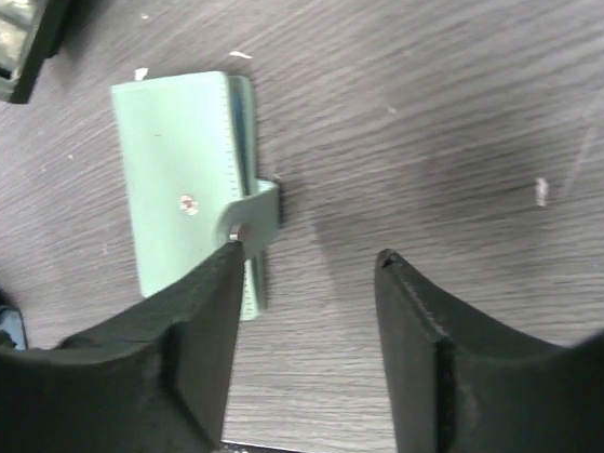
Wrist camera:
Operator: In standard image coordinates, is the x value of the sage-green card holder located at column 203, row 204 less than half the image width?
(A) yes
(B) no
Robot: A
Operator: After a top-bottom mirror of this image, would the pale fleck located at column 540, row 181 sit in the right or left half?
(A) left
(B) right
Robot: B
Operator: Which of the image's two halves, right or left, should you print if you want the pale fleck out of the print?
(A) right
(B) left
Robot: B
